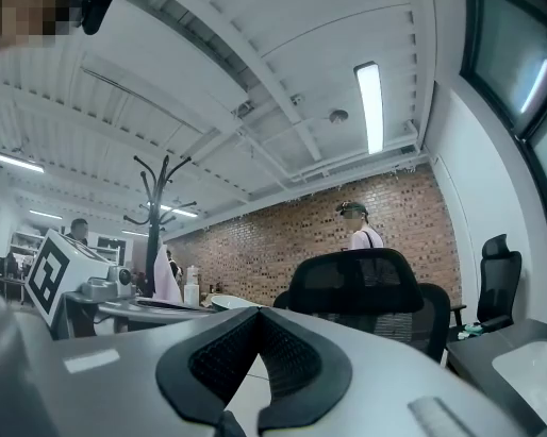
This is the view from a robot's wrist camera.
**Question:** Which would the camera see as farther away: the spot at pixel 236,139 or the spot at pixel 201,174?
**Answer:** The spot at pixel 201,174

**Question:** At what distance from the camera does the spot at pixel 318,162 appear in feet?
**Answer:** Approximately 8.1 feet

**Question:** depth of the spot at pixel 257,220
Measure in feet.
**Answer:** Approximately 11.2 feet

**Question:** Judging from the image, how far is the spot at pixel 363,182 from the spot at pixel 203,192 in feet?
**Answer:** Approximately 10.5 feet

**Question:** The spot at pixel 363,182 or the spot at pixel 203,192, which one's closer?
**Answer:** The spot at pixel 363,182

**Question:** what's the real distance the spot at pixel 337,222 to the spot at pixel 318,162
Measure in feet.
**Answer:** Approximately 3.3 feet

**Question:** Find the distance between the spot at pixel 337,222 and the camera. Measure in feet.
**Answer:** Approximately 8.3 feet

